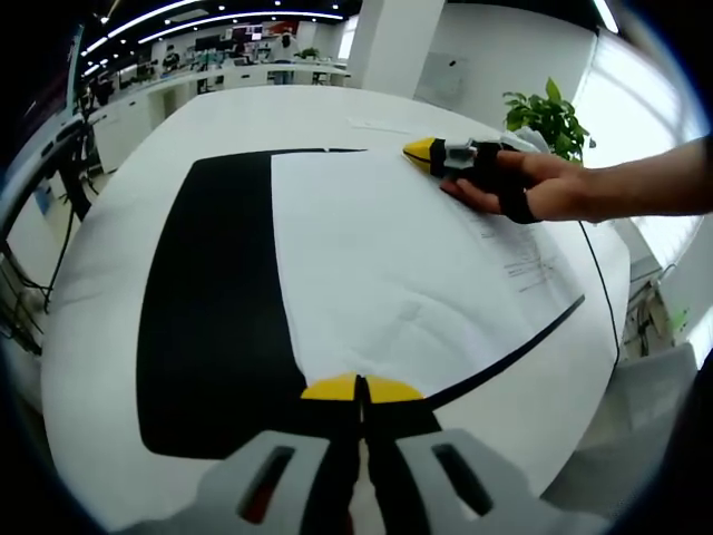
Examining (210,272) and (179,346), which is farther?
(210,272)

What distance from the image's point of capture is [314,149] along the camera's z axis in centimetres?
29.3

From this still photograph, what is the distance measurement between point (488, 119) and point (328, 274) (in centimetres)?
300.8

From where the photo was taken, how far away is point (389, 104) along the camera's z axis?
2.157 feet

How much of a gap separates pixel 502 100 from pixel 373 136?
2.69 m

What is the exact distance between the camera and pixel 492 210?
0.23 meters

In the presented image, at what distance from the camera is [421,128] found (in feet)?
1.66

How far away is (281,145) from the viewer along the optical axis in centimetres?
28.8

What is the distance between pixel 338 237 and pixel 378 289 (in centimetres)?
5.5

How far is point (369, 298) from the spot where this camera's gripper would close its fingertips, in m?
0.06

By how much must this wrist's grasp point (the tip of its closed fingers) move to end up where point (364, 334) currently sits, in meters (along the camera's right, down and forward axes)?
(0.000, -0.018, 0.022)

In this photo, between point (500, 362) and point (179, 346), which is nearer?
point (179, 346)

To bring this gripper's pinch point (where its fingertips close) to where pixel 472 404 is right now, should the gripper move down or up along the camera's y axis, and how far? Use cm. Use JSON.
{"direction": "down", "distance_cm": 3.1}

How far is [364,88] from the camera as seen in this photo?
2147mm

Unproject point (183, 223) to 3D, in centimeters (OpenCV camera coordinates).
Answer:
(-16.0, -4.0, 16.7)

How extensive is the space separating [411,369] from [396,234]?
116mm

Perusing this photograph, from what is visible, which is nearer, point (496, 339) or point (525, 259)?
point (496, 339)

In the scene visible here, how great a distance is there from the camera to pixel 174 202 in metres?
0.18

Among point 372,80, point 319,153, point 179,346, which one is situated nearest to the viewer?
point 179,346

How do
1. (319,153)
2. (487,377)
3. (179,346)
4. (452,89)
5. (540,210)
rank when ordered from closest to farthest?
(179,346) → (487,377) → (540,210) → (319,153) → (452,89)

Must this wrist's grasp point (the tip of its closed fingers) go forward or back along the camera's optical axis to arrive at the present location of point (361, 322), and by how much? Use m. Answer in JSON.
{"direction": "forward", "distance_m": 0.027}

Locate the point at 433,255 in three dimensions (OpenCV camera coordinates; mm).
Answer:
(63, -10, 193)

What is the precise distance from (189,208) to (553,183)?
354mm

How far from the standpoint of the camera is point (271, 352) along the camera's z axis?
0.401 ft

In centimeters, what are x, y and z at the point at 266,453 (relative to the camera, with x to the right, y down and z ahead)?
(-2.7, 5.3, 4.8)

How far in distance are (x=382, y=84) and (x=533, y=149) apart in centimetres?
281.8

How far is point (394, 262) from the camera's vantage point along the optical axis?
0.18m
